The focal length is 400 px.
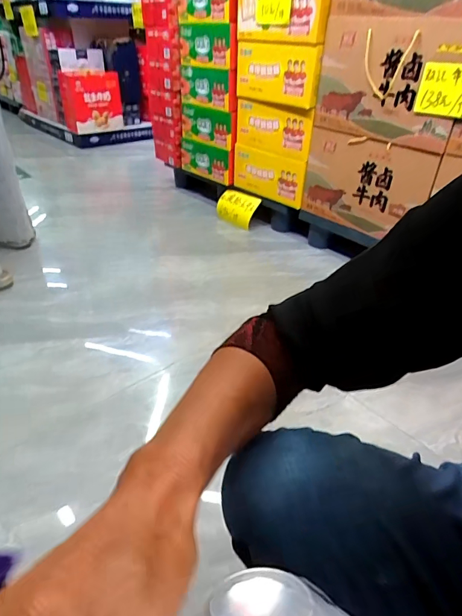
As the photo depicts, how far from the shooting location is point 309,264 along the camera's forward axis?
1.353 metres

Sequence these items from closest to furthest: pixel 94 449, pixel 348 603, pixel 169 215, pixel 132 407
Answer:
pixel 348 603 < pixel 94 449 < pixel 132 407 < pixel 169 215

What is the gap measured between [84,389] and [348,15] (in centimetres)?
118.5

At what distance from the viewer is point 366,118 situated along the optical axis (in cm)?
111.8

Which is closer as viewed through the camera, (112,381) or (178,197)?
(112,381)

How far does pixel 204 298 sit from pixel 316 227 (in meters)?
0.502

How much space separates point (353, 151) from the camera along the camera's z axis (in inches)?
46.38

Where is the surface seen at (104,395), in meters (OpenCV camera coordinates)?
(-0.270, 0.185, 0.843)

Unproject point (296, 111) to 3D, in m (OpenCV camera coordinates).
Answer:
(0.209, -0.630, 1.268)

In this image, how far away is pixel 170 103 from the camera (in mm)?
1690

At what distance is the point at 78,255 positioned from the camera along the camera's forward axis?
4.423 feet

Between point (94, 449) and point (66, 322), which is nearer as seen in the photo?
point (94, 449)

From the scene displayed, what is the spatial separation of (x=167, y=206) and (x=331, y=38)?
0.908 metres

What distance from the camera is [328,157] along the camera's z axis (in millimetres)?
1248

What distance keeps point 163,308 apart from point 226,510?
846mm

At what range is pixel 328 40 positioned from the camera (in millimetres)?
1131

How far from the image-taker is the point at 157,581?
0.151 meters

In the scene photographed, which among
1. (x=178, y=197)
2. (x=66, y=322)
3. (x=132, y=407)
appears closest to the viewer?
(x=132, y=407)

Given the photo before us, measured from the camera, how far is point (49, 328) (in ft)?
3.375

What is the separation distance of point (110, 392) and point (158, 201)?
1.178 meters

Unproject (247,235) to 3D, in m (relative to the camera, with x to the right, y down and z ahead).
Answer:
(0.064, -0.279, 1.535)

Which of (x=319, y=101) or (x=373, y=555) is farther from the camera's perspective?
(x=319, y=101)

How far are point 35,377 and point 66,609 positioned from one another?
837 millimetres
